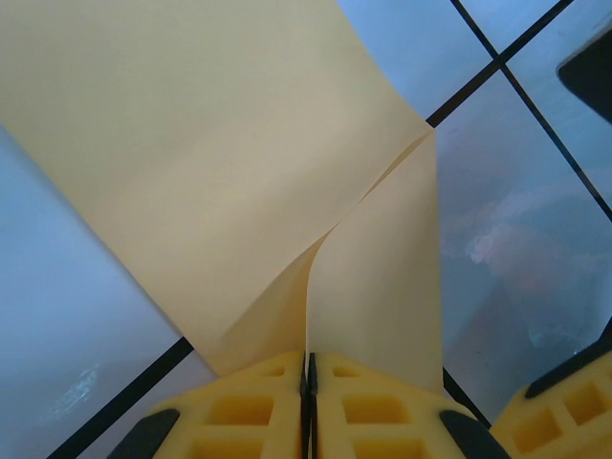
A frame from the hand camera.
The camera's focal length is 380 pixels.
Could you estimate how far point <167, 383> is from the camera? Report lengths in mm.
85 mm
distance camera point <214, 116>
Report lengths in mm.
99 mm
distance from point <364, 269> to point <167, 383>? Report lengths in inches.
2.3 in
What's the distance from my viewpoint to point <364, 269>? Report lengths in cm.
10.7 cm
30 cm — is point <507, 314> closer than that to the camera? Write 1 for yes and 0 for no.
1
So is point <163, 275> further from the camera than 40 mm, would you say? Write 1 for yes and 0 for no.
1
